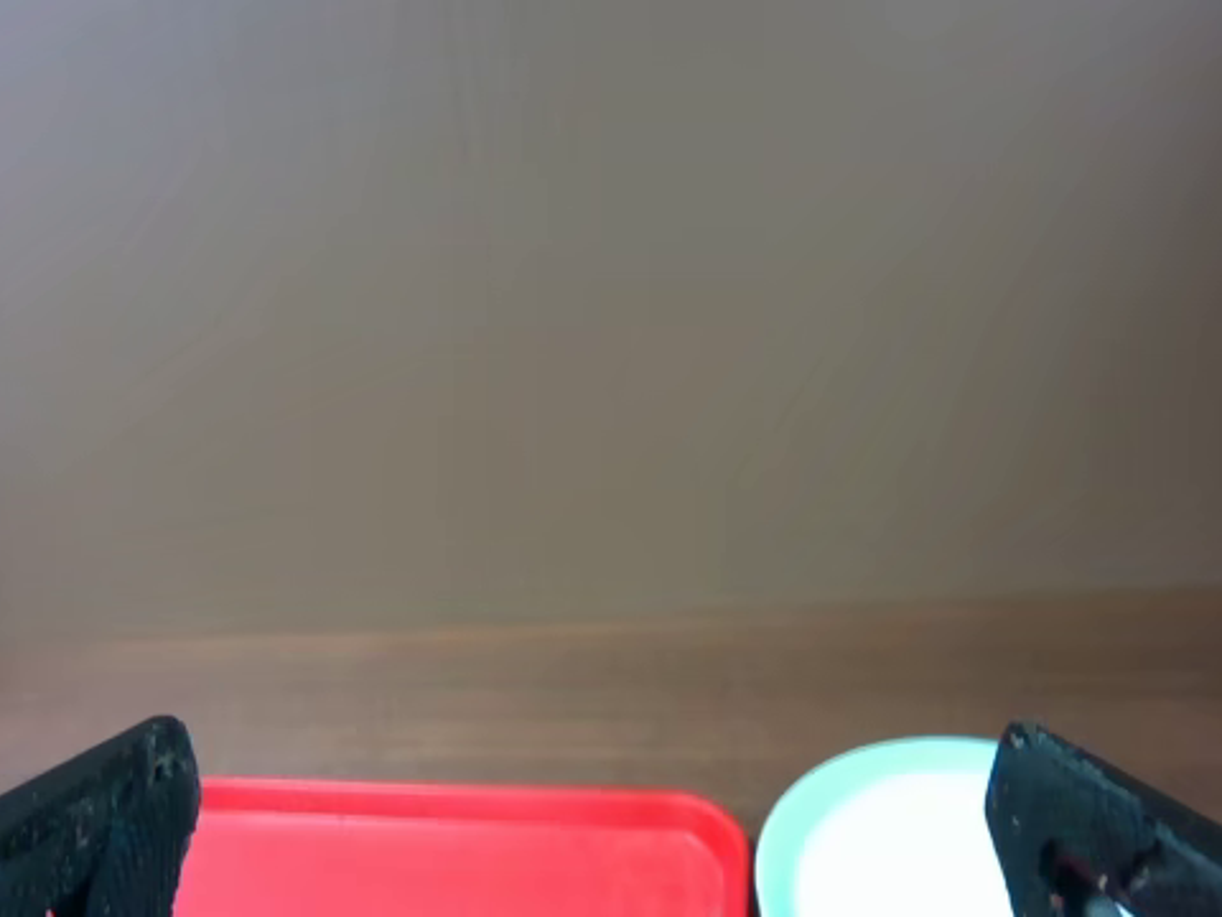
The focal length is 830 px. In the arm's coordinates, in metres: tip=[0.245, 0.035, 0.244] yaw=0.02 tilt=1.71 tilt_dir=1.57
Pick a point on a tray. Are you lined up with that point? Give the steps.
Tray: pixel (474, 849)
Going straight down, the gripper lands: below the picture
Gap right in the picture ≈ -0.108 m
Gap up in the picture ≈ 0.286 m
Picture right, in the arm's axes = (cos(yaw), sin(yaw)) = (cos(0.02), sin(0.02)) = (1.000, 0.020)
Picture up, in the arm's axes = (-sin(yaw), cos(yaw)) = (-0.020, 1.000)
Move = gap right * picture right + gap up * picture up = -0.108 * (1.000, 0.020) + 0.286 * (-0.020, 1.000) = (-0.114, 0.284) m
New position = tip + move = (0.245, 0.035) + (-0.114, 0.284) = (0.131, 0.319) m
Distance to move = sqrt((-0.114)^2 + 0.284^2) = 0.306 m
Lined up (within 0.02 m)? 0.306 >= 0.02, so no
